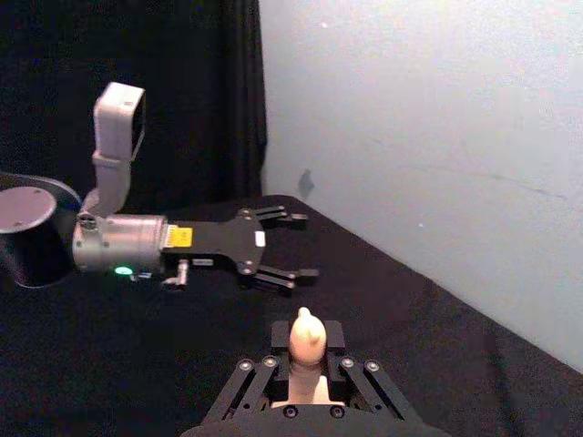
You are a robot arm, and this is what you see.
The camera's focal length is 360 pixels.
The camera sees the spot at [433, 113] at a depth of 495 mm.
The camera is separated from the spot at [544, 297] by 407 mm.
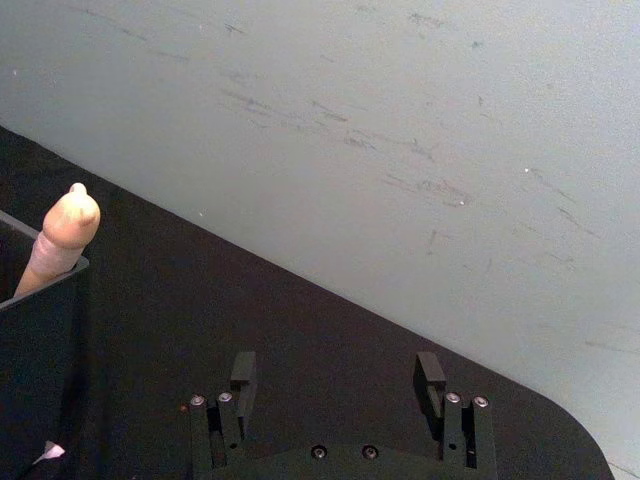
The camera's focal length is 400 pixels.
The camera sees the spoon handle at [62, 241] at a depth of 145 mm.
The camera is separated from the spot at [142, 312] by 329 mm.
